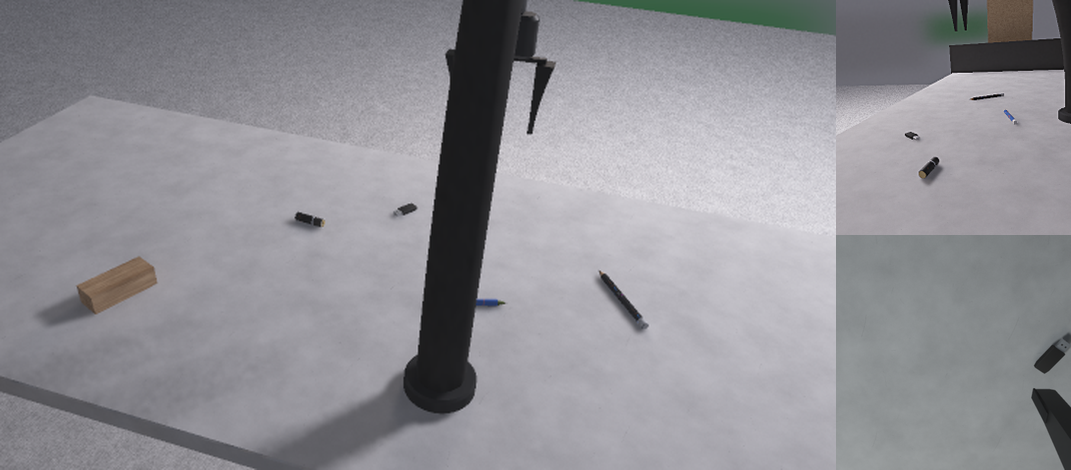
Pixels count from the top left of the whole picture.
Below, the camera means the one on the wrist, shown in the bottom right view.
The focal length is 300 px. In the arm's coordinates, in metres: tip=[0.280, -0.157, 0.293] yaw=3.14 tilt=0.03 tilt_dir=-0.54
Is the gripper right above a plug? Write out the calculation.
Plug: at (1052, 356)
Spot straight below the gripper: (926, 273)
Offset right in the picture ~ 0.143 m
Offset up in the picture ~ -0.092 m
Picture right, in the arm's axes = (cos(yaw), sin(yaw)) = (cos(3.14), sin(3.14)) = (-1.000, 0.002)
Picture up, in the arm's axes = (-sin(yaw), cos(yaw)) = (-0.002, -1.000)
Move = offset right * picture right + offset up * picture up = 0.143 * (-1.000, 0.002) + (-0.092) * (-0.002, -1.000) = (-0.143, 0.092) m
Goal = tip + move = (0.280, -0.157) + (-0.143, 0.092) = (0.137, -0.065) m
Length of the move = sqrt((-0.143)**2 + 0.092**2) = 0.170 m
Lined up (within 0.02 m)? 0.170 >= 0.02, so no
